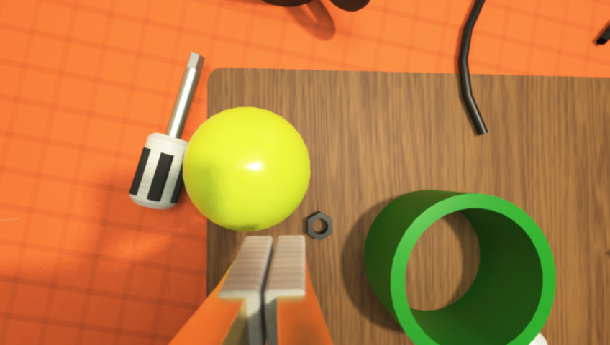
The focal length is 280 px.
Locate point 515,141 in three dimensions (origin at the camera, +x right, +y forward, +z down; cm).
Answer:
(15.1, 20.1, -2.2)

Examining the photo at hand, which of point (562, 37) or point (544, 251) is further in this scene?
point (562, 37)

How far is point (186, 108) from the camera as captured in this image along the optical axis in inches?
6.66

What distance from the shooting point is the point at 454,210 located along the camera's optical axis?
0.481 feet

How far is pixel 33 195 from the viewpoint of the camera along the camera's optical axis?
0.177 meters

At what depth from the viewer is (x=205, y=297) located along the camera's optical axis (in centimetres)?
18.4

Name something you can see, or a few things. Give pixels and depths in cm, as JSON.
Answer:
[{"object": "ball", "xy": [246, 169], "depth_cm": 12.0}, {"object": "nut", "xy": [325, 231], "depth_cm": 18.4}, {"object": "screwdriver", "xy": [167, 149], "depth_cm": 15.9}]

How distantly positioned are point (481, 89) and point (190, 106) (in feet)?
0.652

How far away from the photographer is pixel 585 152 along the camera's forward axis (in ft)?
0.673

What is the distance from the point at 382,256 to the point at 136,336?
164 mm

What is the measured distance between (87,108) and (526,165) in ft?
0.991

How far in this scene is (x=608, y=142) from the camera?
0.678 ft

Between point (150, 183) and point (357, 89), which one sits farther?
point (357, 89)

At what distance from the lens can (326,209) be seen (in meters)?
0.190

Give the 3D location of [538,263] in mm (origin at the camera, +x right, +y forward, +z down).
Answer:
(126, 151, 49)

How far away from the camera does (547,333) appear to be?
7.89 inches

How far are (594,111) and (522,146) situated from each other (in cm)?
6.3

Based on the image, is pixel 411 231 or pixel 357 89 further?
pixel 357 89
